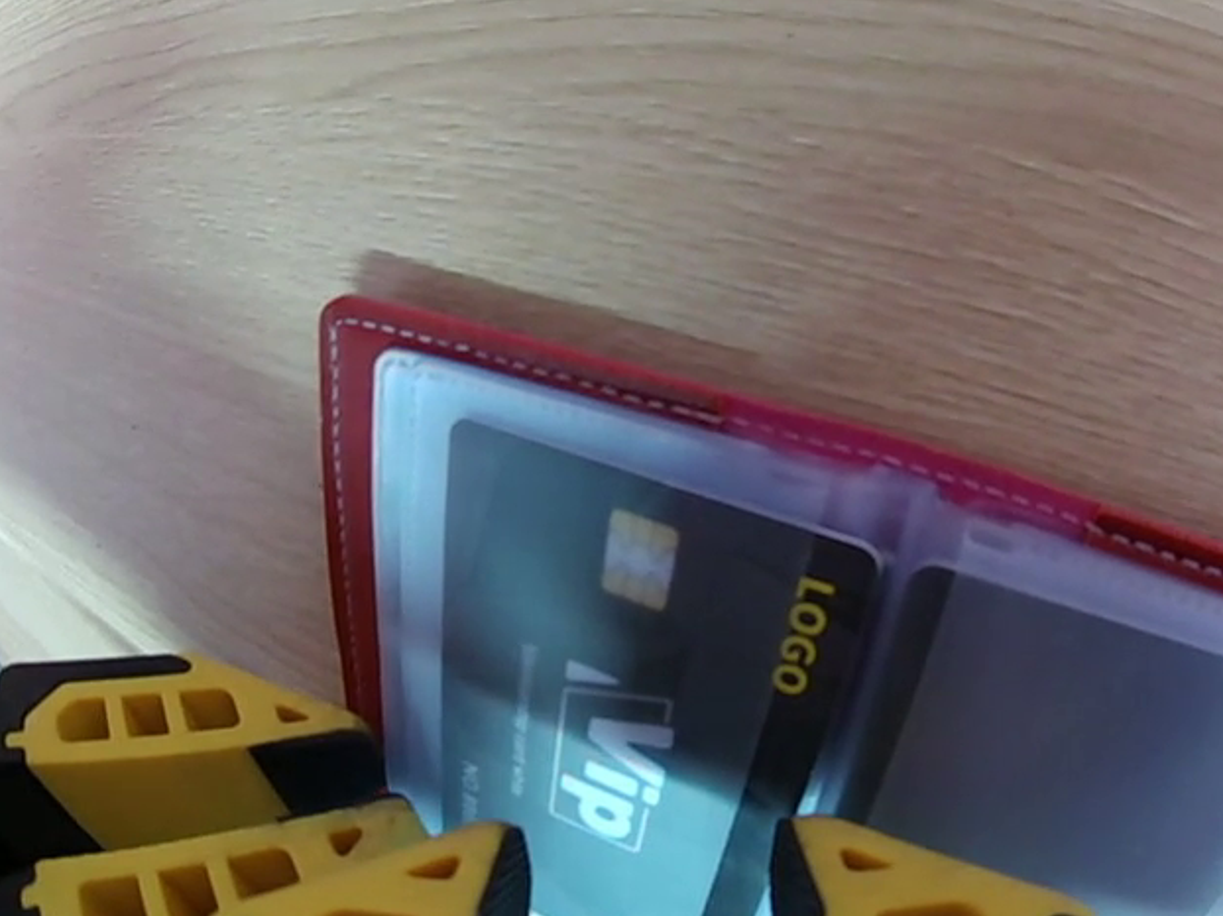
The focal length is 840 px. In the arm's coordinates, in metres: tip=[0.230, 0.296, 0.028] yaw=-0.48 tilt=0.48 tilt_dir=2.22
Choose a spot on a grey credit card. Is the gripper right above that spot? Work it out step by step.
Grey credit card: at (651, 641)
Spot straight below the gripper: (705, 791)
Error right in the image: about -0.007 m
Error up in the image: about 0.021 m
Image right, in the arm's axes = (cos(yaw), sin(yaw)) = (cos(-0.48), sin(-0.48)) = (0.887, -0.462)
Image up, in the arm's axes = (-sin(yaw), cos(yaw)) = (0.462, 0.887)
Move = error right * image right + error up * image up = -0.007 * (0.887, -0.462) + 0.021 * (0.462, 0.887) = (0.003, 0.022) m
New position = tip + move = (0.230, 0.296) + (0.003, 0.022) = (0.233, 0.318) m
Length of the move = sqrt(0.003^2 + 0.022^2) = 0.022 m
Lined up (within 0.02 m)? 0.022 >= 0.02, so no
